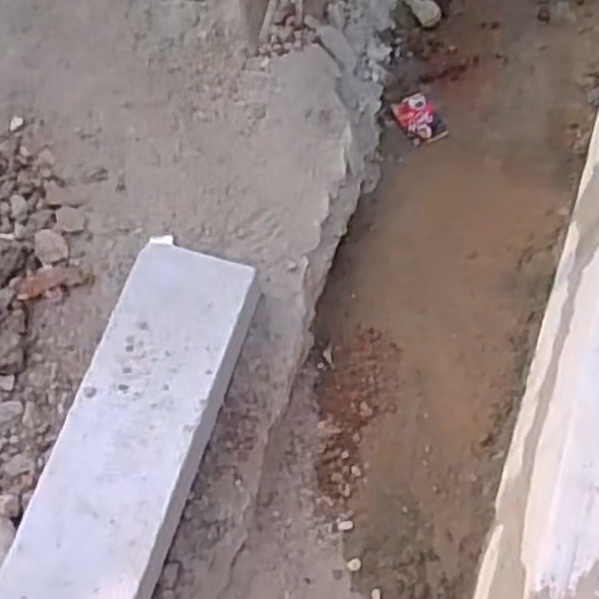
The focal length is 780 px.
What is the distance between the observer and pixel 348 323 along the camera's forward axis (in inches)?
60.19

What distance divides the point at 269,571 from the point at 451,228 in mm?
732

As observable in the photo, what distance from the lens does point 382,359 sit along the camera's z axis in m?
1.479

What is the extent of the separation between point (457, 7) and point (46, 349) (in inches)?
46.89

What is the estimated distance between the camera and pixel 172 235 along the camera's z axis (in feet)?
4.860

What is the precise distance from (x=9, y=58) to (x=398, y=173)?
86.7cm

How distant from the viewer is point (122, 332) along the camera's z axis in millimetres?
1298

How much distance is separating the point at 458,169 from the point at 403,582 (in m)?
0.804

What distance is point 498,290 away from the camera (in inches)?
59.17

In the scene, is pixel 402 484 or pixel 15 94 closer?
pixel 402 484

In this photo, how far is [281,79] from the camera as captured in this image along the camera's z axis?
61.44 inches

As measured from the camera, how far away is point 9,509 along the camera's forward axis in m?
1.273

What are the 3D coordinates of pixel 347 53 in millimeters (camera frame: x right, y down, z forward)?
(99, -509, 1610)

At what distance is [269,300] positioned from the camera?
4.629 ft

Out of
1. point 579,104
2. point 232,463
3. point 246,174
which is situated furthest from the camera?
point 579,104

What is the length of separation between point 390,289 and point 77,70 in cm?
80.0

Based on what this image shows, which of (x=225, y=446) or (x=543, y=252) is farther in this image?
(x=543, y=252)

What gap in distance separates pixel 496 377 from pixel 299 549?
1.546 ft

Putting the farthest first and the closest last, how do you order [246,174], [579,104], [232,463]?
[579,104] → [246,174] → [232,463]

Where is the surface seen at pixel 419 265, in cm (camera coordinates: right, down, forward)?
(23.8, -6.7, 154.8)

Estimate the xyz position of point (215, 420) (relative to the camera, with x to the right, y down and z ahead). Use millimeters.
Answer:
(-139, 201, 1320)

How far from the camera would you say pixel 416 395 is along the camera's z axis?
1.453 meters

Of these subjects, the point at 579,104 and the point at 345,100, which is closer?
the point at 345,100
